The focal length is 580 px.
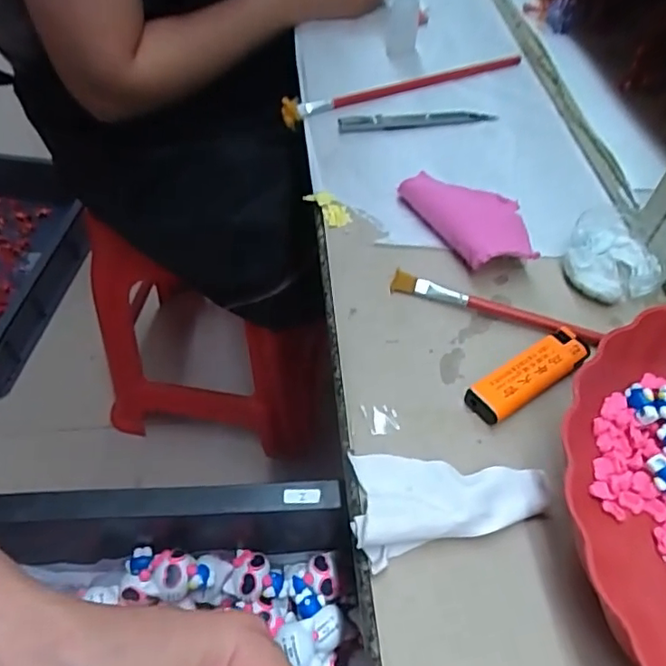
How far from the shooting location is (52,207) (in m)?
1.387

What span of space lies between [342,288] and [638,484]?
19.8cm

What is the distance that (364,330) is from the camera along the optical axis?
350mm

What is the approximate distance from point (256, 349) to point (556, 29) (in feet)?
1.916

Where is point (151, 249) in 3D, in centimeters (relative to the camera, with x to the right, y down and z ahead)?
(-22.4, -10.3, 71.1)

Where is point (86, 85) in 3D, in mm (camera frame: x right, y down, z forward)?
(-225, -226, 526)

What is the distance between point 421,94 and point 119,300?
0.562 meters

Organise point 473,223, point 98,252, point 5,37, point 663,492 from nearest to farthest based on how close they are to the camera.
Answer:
point 663,492
point 473,223
point 5,37
point 98,252

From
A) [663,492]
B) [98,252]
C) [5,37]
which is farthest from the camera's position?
[98,252]

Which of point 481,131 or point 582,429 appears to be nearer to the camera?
point 582,429

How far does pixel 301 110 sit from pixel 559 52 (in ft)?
0.882

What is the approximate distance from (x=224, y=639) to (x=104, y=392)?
107.0 cm

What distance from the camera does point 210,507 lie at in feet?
1.012

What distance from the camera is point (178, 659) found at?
18.6cm

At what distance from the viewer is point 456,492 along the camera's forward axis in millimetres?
272

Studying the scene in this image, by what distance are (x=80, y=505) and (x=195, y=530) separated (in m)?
0.070

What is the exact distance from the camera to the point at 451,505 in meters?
0.264

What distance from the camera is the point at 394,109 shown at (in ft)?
1.630

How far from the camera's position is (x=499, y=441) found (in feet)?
0.998

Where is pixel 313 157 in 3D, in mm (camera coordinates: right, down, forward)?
(-16, -142, 468)

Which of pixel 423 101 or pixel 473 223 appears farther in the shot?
pixel 423 101

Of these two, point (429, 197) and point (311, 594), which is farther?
point (429, 197)

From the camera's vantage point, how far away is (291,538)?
34.7 centimetres
